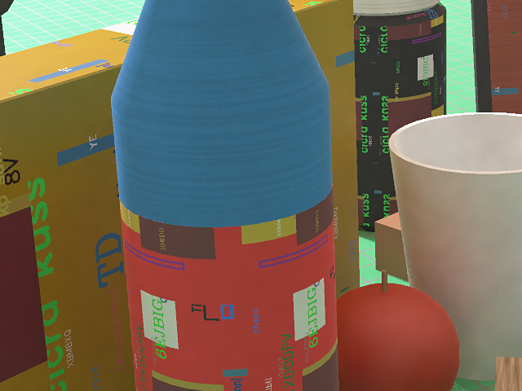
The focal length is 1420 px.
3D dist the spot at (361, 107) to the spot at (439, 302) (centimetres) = 18.8
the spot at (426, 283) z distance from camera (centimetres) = 66.7
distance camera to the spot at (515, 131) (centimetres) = 70.1
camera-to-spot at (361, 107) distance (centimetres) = 82.2
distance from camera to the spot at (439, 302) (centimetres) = 66.5
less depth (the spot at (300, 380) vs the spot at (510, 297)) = spot at (300, 380)
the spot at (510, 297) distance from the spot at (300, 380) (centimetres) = 18.4
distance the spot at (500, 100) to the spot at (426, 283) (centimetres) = 29.7
